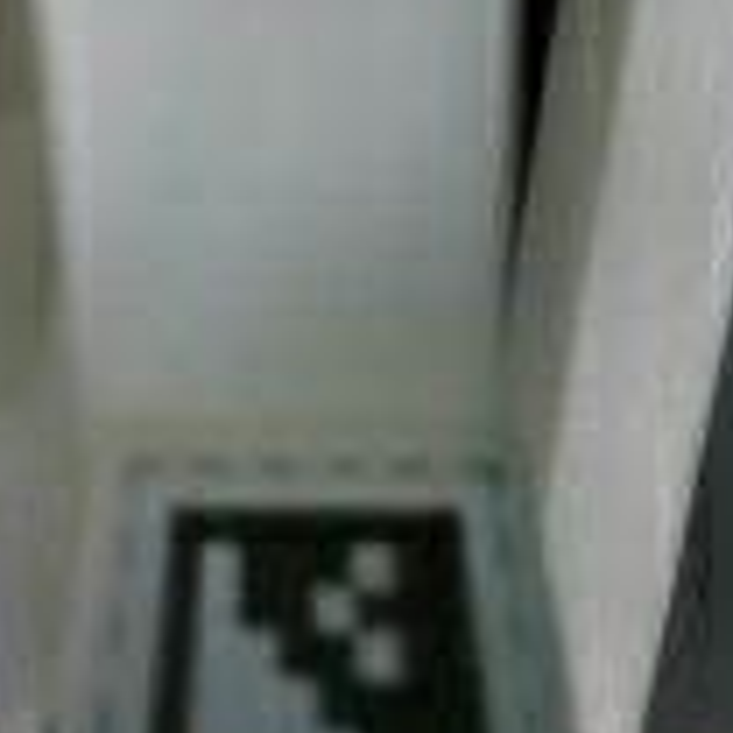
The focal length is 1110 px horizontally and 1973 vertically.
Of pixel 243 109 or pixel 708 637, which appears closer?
pixel 243 109

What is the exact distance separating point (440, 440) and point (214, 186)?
0.061ft

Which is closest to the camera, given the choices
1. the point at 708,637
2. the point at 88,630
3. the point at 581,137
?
the point at 88,630

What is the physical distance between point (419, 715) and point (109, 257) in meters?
0.029

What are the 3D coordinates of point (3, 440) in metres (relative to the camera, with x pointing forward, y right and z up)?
(0.080, -0.027, -0.003)

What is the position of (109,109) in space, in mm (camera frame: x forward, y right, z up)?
(73, -17, 10)

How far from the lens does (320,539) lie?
0.232 ft

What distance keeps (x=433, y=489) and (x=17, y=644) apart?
3.4cm

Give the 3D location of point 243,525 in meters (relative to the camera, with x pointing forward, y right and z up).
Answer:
(0.072, -0.008, -0.006)

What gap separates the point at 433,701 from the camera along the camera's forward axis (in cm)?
6.4

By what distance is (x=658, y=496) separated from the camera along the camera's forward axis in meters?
0.172

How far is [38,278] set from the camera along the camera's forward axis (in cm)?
14.7

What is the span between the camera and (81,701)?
0.064 meters

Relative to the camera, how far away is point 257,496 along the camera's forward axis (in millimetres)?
73

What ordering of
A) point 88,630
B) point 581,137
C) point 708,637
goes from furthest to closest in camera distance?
point 708,637, point 581,137, point 88,630

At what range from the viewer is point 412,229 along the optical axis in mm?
77

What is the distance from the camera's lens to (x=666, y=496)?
172mm

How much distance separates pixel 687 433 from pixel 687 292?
0.043ft

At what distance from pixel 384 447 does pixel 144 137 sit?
0.021 metres

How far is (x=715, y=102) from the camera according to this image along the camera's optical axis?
15.4 cm

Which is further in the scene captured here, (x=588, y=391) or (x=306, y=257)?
(x=588, y=391)

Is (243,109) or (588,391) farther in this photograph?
(588,391)
